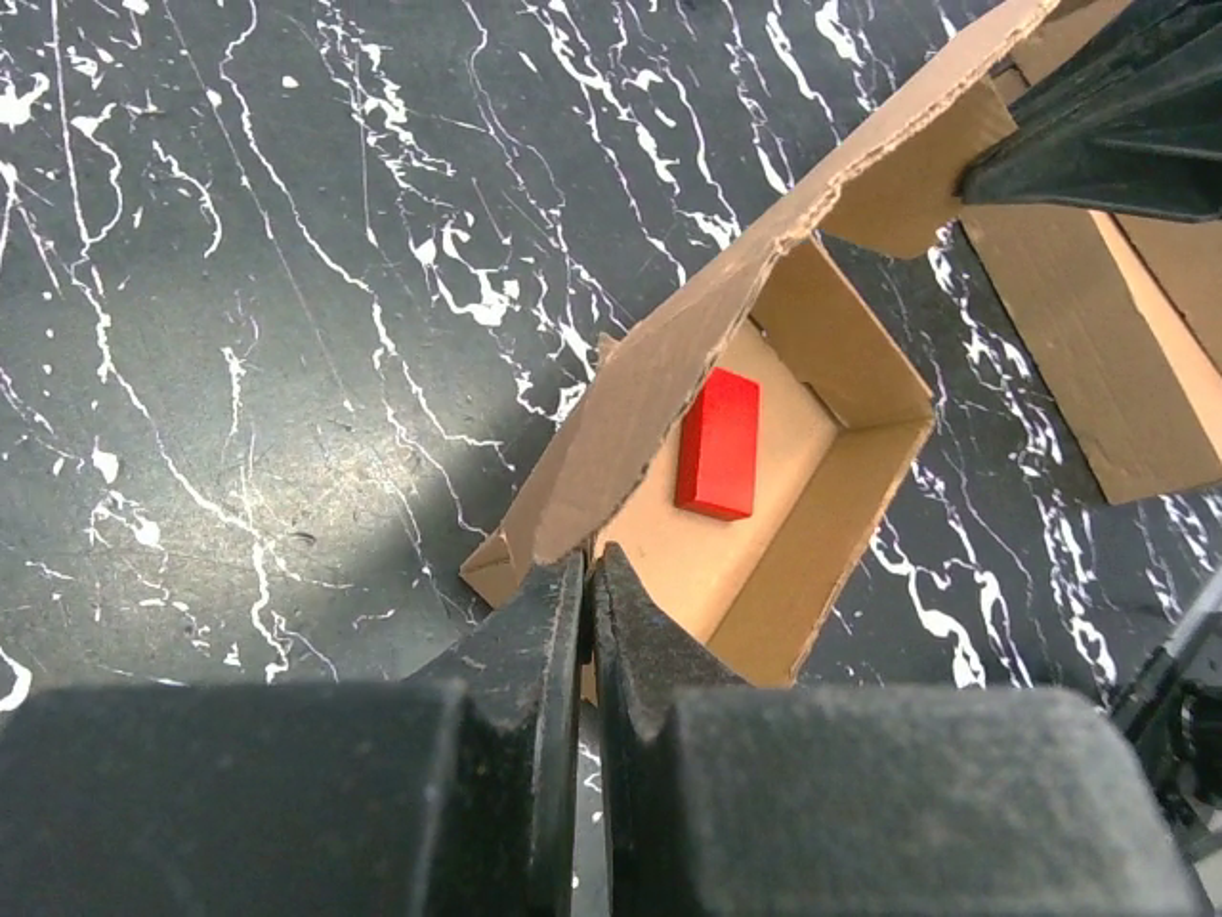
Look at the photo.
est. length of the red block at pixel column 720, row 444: 60 millimetres
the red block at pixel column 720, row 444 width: 32 millimetres
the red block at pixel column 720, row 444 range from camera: 294 millimetres
